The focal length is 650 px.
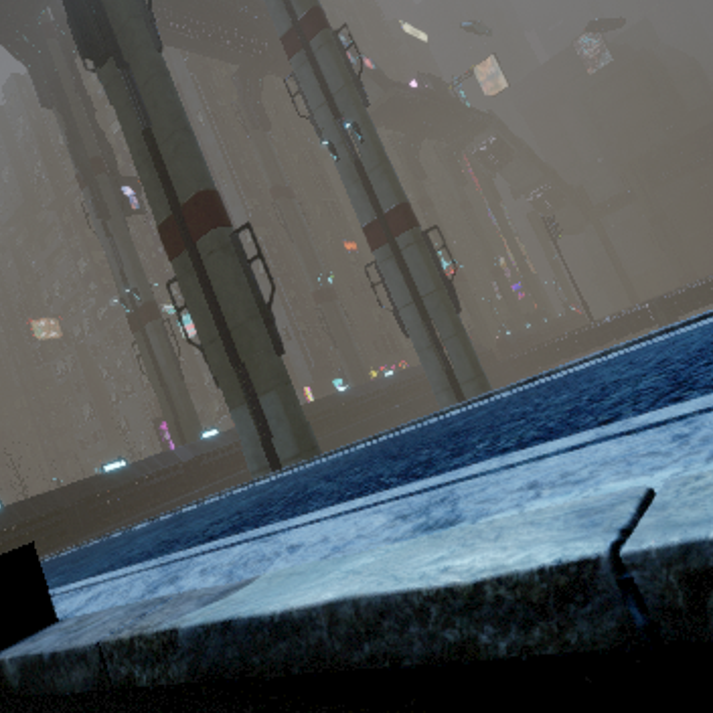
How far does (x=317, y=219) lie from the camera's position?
65.1 m

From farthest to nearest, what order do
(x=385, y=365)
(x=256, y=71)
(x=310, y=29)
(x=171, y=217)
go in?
(x=385, y=365) > (x=256, y=71) > (x=310, y=29) > (x=171, y=217)

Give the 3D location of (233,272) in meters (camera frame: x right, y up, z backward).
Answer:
(-3.18, 2.15, -16.21)

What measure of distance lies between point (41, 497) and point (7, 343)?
6010cm

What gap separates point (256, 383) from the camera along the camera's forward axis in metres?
16.3

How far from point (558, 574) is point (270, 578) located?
0.78 m

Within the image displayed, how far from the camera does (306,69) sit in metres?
26.3

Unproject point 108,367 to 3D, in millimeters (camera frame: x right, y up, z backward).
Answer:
(-27565, -1197, -69178)

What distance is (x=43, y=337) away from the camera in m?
73.4

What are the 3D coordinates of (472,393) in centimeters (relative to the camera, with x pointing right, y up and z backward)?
(418, -135, -2465)

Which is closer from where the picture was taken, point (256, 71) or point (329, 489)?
point (329, 489)

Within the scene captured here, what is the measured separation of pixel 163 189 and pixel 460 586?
17707 mm

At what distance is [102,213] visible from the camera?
113 ft

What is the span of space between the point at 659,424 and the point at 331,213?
216ft

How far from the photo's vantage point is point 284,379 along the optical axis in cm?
1617

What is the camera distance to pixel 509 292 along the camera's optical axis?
78.6m

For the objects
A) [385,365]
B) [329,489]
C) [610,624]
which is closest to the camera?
[610,624]

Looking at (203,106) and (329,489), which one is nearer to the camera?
(329,489)

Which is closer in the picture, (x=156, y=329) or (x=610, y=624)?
(x=610, y=624)

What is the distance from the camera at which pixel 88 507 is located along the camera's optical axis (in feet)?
81.9

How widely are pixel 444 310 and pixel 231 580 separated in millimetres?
23185

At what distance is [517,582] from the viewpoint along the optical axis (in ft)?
2.98

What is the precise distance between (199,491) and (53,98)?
23803 millimetres
